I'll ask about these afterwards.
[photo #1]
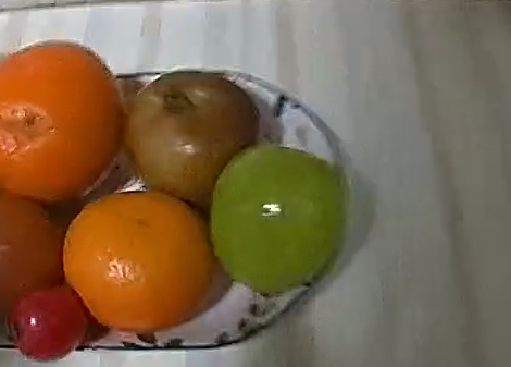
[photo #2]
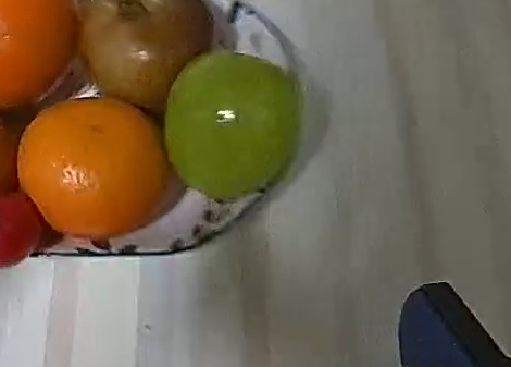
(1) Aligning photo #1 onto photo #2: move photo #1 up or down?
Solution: up
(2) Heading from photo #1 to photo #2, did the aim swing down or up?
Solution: down
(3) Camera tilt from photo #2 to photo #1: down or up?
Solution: up
